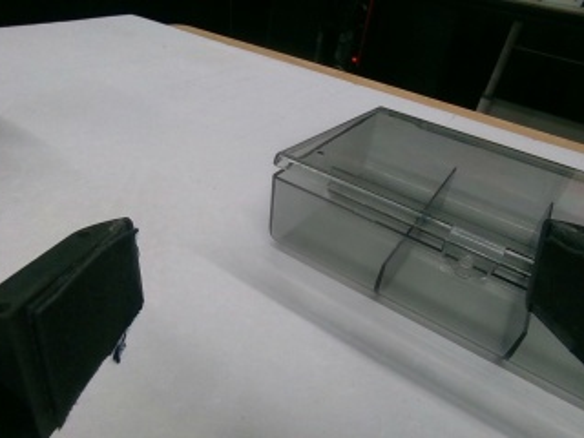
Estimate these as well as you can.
- Pixel (378, 185) vs pixel (77, 323), which is nearer the lens?
= pixel (77, 323)
- Pixel (260, 55) closer than pixel (10, 77)?
= No
- Distance from pixel (302, 418) to pixel (568, 181) in cm? A rough figure will do. Just the number.
= 19
- Work out how far pixel (568, 181) is from the camera's viewpoint. Give it in cm. A rough figure will do. Just the number.
= 21
- How much is the distance from pixel (378, 185) to pixel (10, 77) in cm? A rough figure will do. Just the number.
= 34
- what is distance of pixel (431, 125) to the camera
Give it in cm. A rough figure will do. Just the number.
= 25
